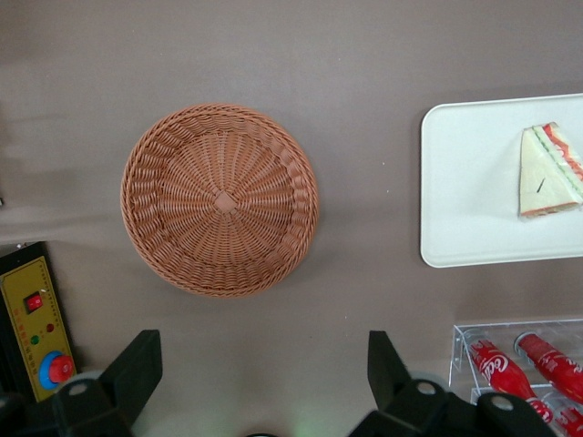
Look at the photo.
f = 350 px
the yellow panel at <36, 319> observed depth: 548 millimeters.
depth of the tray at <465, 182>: 570 millimeters.
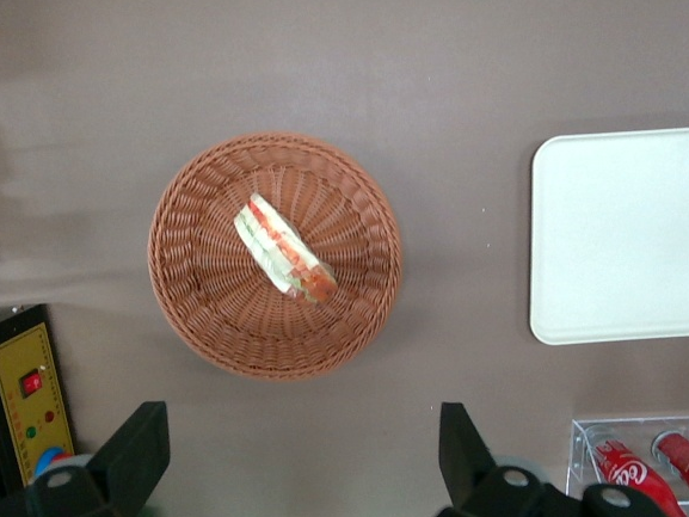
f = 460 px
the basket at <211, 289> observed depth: 584 millimeters.
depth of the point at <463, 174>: 570 millimeters.
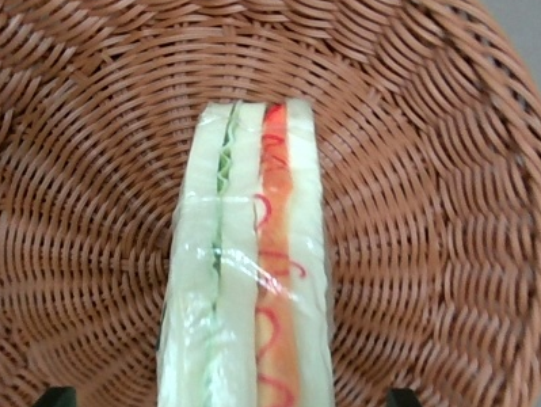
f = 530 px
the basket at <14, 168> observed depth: 248 millimeters.
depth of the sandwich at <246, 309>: 157 millimeters.
